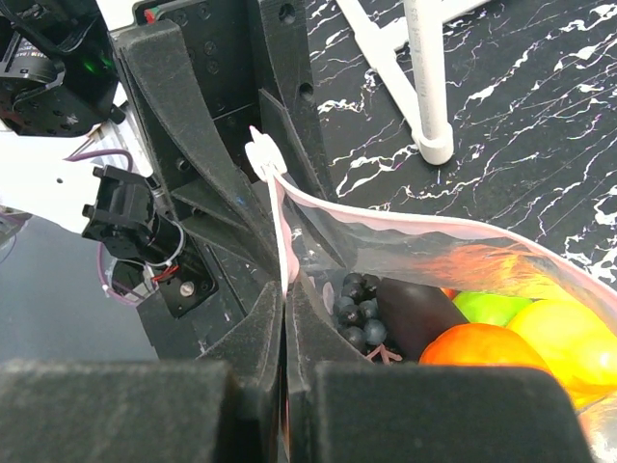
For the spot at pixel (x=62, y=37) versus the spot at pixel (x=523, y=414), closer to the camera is the spot at pixel (x=523, y=414).
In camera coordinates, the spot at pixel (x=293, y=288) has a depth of 13.3 centimetres.
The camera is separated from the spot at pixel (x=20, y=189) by 38.6 centimetres.
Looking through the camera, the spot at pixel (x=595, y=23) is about 48.1 centimetres away.
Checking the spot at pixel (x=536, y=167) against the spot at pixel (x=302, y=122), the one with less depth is the spot at pixel (x=302, y=122).
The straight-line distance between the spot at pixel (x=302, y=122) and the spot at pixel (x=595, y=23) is 47.7 centimetres.
